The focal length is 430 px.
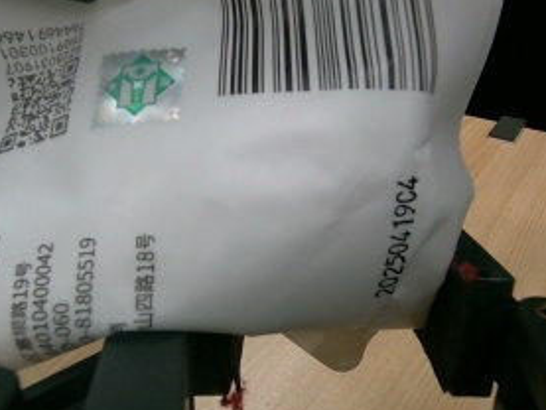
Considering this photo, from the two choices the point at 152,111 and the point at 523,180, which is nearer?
the point at 152,111

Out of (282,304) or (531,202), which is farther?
(531,202)

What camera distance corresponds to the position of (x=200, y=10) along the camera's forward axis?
0.074 metres

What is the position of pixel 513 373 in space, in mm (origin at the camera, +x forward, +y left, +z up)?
(68, -40, -28)

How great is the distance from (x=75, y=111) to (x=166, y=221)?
28 millimetres

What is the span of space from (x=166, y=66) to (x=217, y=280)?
0.123 feet

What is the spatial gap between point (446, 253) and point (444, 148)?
0.70 inches

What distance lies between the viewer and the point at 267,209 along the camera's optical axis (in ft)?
0.209

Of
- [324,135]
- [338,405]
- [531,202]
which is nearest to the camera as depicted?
[324,135]

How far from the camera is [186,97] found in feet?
0.233

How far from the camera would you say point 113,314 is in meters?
0.066

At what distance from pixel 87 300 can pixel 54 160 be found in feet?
0.083

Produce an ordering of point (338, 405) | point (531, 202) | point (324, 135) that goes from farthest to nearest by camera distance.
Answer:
point (531, 202) > point (338, 405) > point (324, 135)

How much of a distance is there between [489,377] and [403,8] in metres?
0.065

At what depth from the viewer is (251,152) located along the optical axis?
65 mm

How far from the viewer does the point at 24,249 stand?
2.75 inches

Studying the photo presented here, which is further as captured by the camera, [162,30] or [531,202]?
[531,202]

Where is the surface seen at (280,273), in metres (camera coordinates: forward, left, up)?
(0.066, -0.001, -0.011)

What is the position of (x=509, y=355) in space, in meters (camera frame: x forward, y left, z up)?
(0.069, -0.039, -0.025)

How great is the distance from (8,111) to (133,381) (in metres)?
0.058

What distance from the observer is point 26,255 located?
6.9 centimetres

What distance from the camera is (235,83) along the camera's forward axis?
0.070 m

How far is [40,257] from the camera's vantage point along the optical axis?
0.069 m
